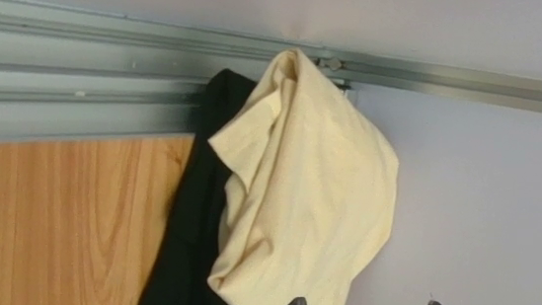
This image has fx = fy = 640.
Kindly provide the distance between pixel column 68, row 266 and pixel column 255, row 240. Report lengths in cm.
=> 13.6
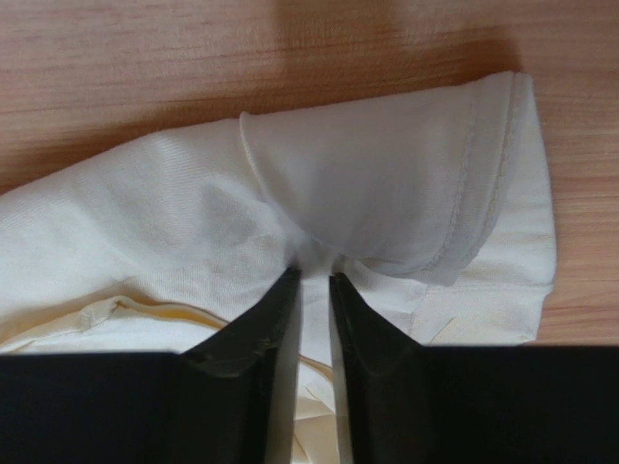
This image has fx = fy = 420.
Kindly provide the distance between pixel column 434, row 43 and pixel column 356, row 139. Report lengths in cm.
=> 2.9
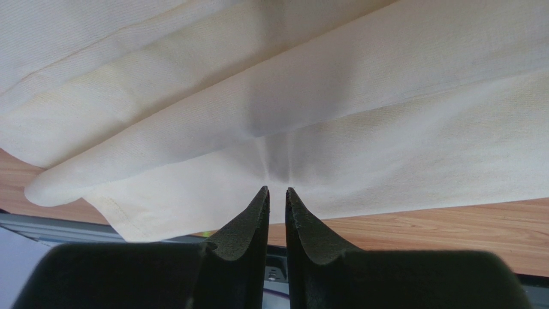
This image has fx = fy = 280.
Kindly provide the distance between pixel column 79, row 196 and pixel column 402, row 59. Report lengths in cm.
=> 22.6
